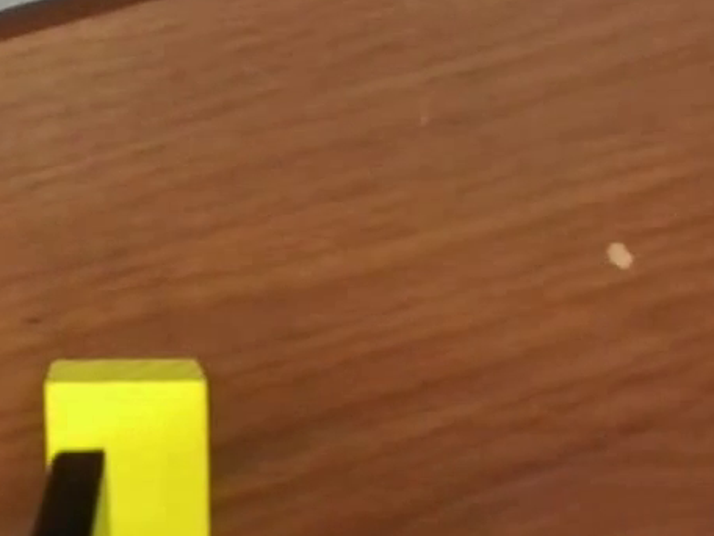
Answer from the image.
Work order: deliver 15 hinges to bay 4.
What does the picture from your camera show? It shows a yellow block-shaped object on a brown wood-grain surface, with something dark in front of part of it.
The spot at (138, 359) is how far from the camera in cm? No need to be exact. From the viewpoint of this photo, the spot at (138, 359) is 23 centimetres away.
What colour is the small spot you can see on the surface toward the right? The spot is a pale beige colour.
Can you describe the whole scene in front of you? I see a brown surface with a wood grain pattern. A bright yellow block-shaped object is at the lower left, with a dark object overlapping it at the bottom edge of the view. A small pale spot is on the surface toward the right.
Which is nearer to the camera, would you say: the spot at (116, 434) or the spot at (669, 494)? Depth-wise, of the spot at (116, 434) and the spot at (669, 494), the nearer is the spot at (116, 434).
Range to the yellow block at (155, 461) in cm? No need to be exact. From where the picture was taken, the yellow block at (155, 461) is about 22 centimetres away.
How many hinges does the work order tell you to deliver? 15 hinges
